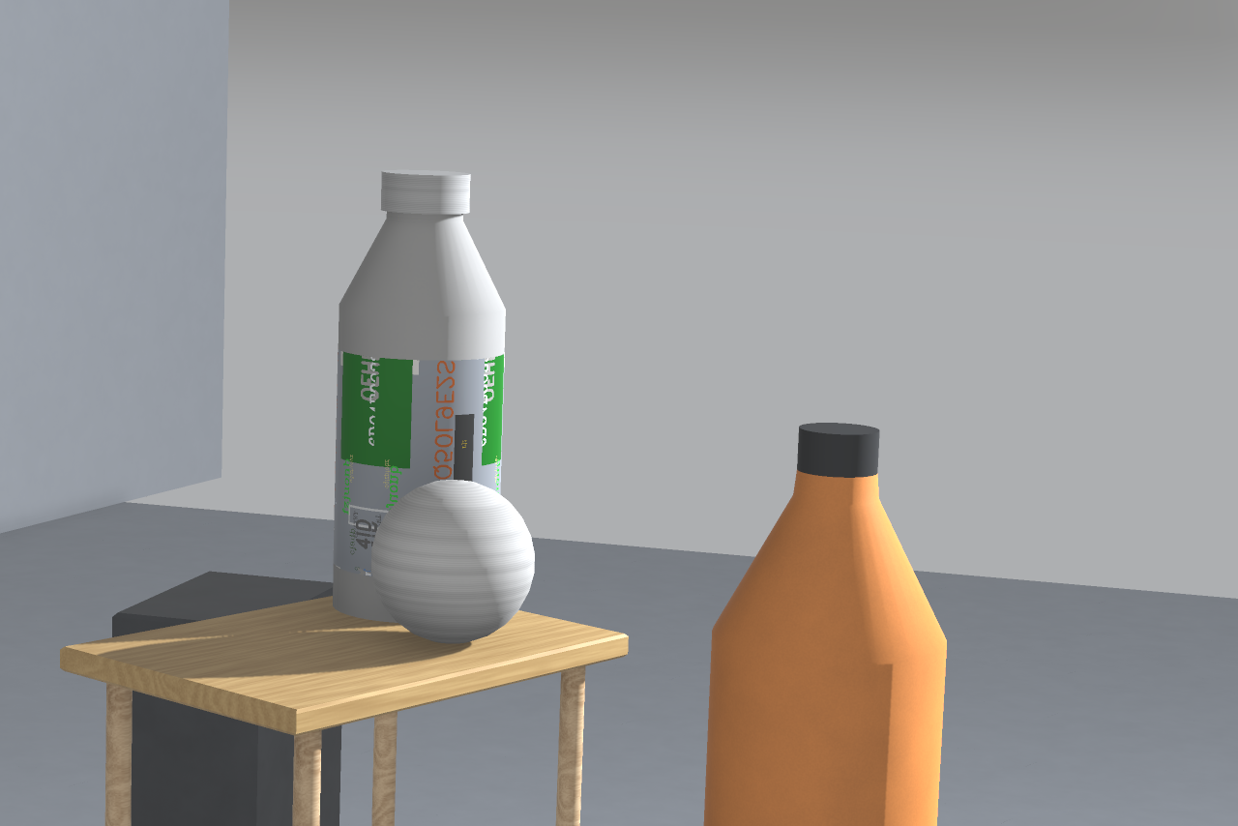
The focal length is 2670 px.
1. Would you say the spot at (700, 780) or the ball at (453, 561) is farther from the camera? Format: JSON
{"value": "spot at (700, 780)"}
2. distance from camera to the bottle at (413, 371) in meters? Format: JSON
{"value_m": 0.88}
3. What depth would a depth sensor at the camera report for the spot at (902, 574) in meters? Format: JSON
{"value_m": 0.98}
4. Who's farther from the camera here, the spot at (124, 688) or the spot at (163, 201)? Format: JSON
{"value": "spot at (163, 201)"}
